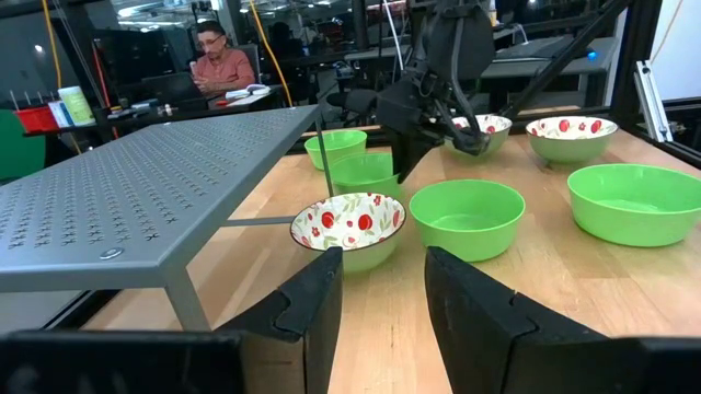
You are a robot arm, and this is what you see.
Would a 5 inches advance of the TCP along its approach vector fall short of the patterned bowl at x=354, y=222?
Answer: Yep
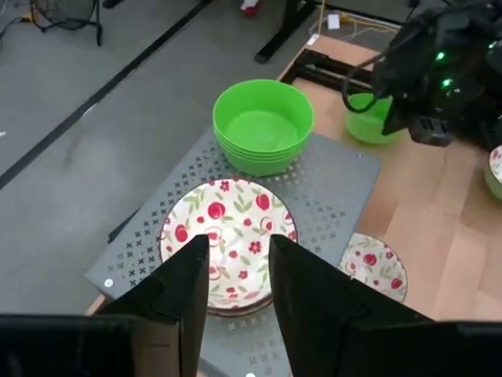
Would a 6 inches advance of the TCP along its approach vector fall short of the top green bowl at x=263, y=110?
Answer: Yep
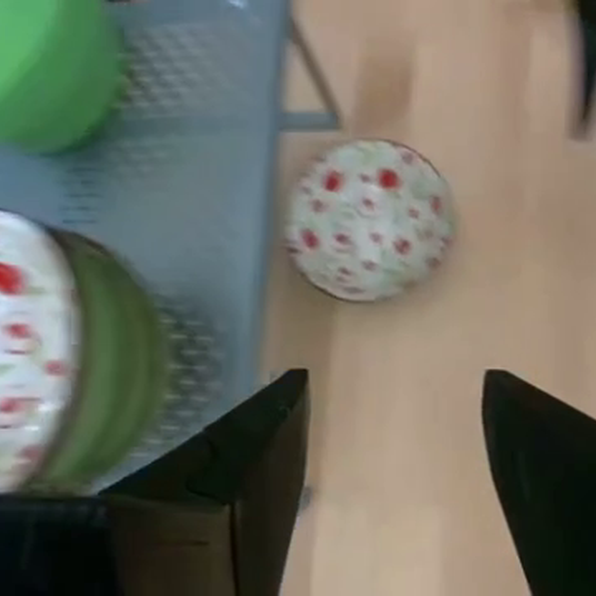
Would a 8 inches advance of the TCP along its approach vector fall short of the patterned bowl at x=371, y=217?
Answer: Yep
